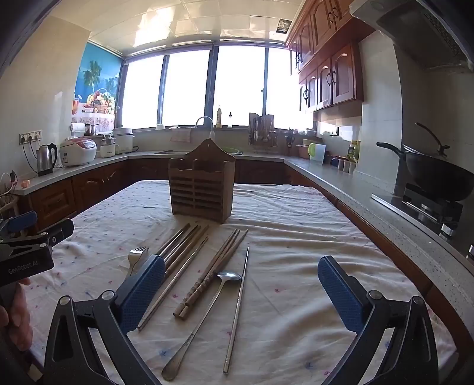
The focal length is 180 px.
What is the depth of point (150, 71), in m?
1.755
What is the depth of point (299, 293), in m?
0.214
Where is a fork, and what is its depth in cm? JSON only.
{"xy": [137, 253], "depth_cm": 25.0}
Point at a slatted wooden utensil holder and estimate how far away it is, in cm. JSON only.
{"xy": [201, 178], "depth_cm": 38.7}
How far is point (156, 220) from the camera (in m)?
0.391
